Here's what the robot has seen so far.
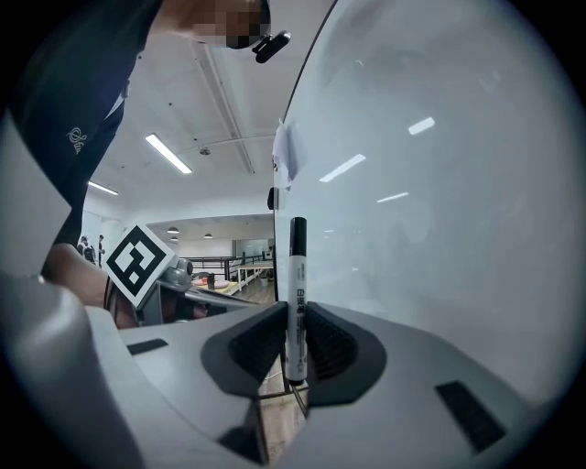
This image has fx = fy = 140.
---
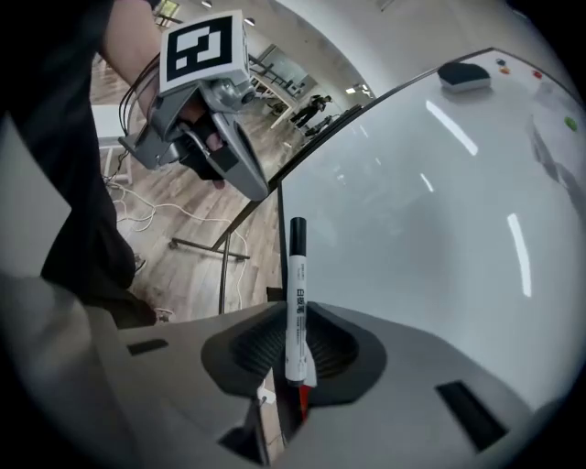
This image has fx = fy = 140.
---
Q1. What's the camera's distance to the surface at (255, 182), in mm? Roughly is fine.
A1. It's about 139 mm away.

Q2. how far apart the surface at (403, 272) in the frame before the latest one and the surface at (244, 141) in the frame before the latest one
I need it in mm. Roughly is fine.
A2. Somewhere around 3160 mm.

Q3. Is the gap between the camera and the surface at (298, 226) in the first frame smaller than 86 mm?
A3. no

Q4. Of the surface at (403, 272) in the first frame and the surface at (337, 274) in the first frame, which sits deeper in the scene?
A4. The farther one is the surface at (337, 274) in the first frame.

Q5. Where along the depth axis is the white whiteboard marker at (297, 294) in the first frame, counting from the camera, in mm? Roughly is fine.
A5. 116 mm.

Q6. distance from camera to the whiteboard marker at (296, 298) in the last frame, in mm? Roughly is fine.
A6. I'd estimate 115 mm.

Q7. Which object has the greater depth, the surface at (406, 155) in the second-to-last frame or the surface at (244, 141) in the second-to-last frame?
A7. The surface at (244, 141) in the second-to-last frame is the more distant one.

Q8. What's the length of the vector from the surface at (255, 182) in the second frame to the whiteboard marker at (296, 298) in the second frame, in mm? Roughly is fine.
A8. Around 121 mm, point to point.

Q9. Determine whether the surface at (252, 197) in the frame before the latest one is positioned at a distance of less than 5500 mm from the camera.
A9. yes

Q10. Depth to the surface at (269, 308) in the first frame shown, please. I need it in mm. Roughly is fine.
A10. 96 mm or so.

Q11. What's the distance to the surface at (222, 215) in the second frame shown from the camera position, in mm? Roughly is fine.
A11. 1141 mm or so.

